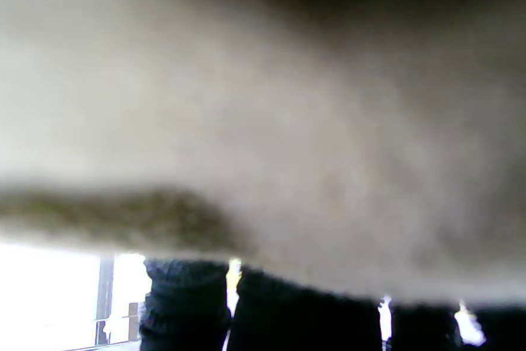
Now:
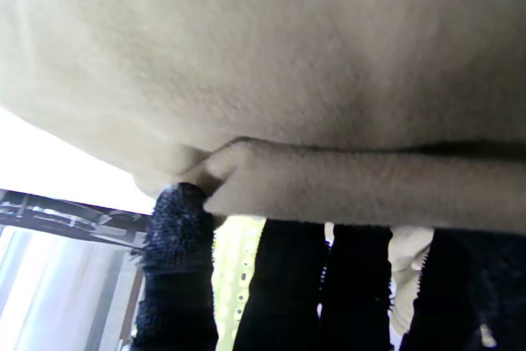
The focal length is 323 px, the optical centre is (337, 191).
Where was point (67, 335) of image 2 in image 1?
[80, 272]
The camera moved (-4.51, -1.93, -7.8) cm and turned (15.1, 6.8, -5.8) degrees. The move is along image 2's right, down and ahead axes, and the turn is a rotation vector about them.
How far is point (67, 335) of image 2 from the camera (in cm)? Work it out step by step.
Match in image 1: (80, 272)
Lens distortion: small
With the camera's turn undone = (80, 272) rotated by (-15.1, -6.8, 5.8) degrees = (-37, 352)
Disparity in x = -37 - 67 = -104 px
Pixels from centre = -37 - 337 = -374 px
Depth = (focal length * move right - pixels from centre * move ahead) / disparity = (323 * (-4.51) - (-374) * (-7.8)) / (-104) = (-1456.73 - 2917.2) / (-104) = -4373.93 / (-104) = 42.1 cm
